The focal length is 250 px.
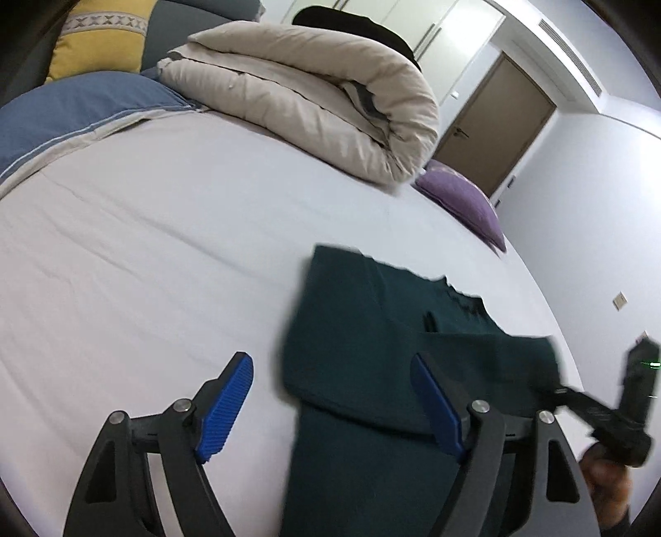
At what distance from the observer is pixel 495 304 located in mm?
476

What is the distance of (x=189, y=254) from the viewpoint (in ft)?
0.701

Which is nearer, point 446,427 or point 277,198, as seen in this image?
point 446,427

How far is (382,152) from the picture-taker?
1.721 ft

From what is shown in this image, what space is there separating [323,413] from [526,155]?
312.1cm

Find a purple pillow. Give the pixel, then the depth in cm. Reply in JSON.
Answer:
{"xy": [462, 203], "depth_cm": 74.2}

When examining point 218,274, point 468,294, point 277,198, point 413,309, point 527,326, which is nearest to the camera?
point 218,274

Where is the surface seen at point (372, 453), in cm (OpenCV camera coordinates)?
(3.0, 12.4, 15.5)

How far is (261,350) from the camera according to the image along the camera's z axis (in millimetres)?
190

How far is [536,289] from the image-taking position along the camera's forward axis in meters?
0.788

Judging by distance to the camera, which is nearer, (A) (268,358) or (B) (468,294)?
(A) (268,358)

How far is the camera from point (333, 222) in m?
0.370

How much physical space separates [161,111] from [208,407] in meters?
0.661

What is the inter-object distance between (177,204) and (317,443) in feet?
0.936

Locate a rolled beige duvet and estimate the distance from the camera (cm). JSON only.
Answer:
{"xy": [313, 98], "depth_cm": 49.5}

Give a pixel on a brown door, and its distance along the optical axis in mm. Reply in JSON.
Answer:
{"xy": [495, 123], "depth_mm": 1779}

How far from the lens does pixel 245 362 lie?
0.103m

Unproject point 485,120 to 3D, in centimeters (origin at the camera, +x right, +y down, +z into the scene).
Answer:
(155.5, -166.9, 179.9)

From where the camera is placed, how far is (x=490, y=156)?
6.663 ft

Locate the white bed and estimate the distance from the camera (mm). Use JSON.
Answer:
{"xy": [144, 256], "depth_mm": 186}

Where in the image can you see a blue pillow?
(74,111)

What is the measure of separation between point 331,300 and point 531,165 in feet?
9.745

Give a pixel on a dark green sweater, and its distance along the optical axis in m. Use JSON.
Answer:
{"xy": [372, 355], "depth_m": 0.212}
